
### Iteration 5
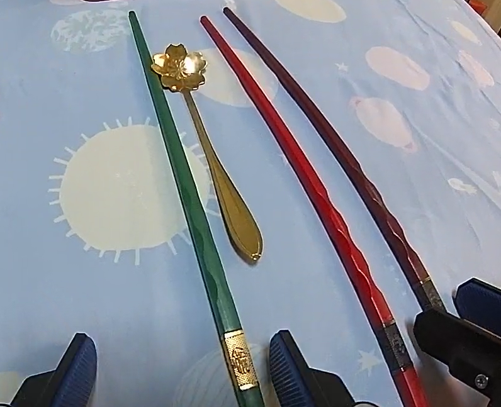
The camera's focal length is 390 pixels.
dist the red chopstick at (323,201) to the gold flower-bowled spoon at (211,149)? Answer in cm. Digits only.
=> 5.3
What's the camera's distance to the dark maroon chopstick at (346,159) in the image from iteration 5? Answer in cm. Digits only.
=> 18.0

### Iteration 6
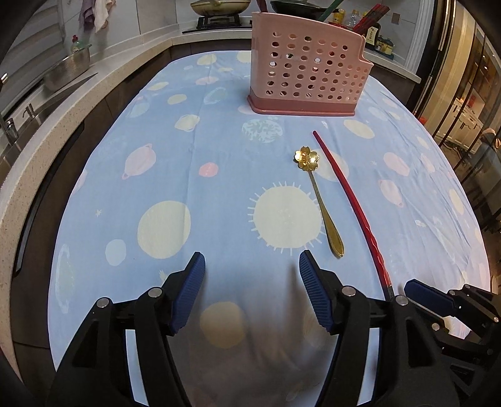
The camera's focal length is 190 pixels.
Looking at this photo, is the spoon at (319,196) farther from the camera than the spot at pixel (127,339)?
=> yes
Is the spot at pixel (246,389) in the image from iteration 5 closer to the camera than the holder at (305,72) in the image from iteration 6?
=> yes
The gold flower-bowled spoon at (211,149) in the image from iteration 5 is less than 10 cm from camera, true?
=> no
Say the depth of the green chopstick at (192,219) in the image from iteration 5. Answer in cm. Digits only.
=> 14.7
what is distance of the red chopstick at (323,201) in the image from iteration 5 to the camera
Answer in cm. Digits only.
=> 16.2
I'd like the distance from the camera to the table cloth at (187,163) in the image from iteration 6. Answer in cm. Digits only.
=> 19.3
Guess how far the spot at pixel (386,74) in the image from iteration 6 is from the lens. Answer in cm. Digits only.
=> 65.5
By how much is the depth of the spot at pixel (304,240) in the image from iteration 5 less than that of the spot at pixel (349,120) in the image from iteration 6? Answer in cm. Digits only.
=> 11.0
